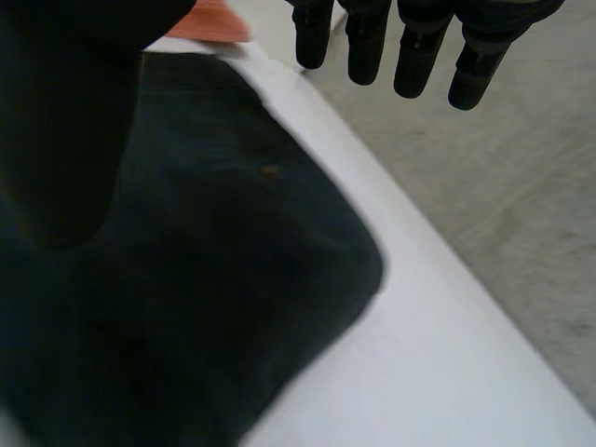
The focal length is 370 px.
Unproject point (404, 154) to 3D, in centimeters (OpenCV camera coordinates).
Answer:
(22.4, -13.5, 74.7)

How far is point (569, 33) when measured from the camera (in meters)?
0.579

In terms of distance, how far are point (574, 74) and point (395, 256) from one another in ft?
1.425

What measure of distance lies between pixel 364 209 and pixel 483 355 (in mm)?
226

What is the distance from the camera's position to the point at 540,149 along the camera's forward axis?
1.944 feet

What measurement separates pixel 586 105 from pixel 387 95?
348 mm

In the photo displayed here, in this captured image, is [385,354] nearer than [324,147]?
Yes

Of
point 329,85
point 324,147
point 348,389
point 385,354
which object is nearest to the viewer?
point 348,389

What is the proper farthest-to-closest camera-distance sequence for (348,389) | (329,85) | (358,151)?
(329,85) > (358,151) > (348,389)

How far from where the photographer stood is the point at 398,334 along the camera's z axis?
12.81 inches

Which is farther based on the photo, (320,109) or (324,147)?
(320,109)

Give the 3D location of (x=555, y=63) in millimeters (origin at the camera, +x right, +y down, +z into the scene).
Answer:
(422, -254, 588)

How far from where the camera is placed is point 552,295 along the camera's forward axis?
1.861ft

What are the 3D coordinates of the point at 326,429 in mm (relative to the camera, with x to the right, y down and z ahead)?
(18, 117, 204)

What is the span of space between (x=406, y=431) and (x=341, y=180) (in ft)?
1.161

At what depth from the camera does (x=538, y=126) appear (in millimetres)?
597

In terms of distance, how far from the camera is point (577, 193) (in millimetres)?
556

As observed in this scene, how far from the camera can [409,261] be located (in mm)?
476

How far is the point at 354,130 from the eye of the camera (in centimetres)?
83.1

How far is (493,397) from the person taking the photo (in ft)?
1.177

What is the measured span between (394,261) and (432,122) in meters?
0.393

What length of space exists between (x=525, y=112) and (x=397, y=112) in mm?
237

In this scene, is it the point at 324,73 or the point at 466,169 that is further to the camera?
the point at 324,73
